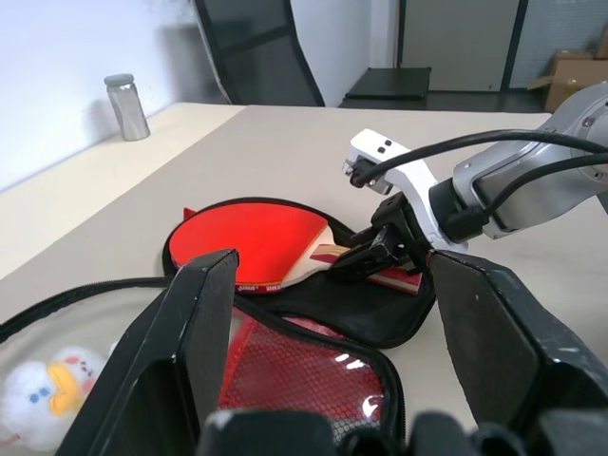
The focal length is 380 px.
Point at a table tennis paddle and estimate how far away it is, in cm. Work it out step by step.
Position in the image: (277, 239)
Endpoints: (168, 247), (341, 247)
Size in pixels = 341 - 168 = 173 px
True size ≈ 17.2 cm
Depth = focal length · true size / size in pixels = 380 · 17.2 / 173 = 37.8 cm
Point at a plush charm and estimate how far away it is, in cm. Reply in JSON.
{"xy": [45, 394], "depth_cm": 22.9}
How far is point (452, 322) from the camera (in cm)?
8.9
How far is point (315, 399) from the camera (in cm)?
24.2
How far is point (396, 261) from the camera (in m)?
0.295
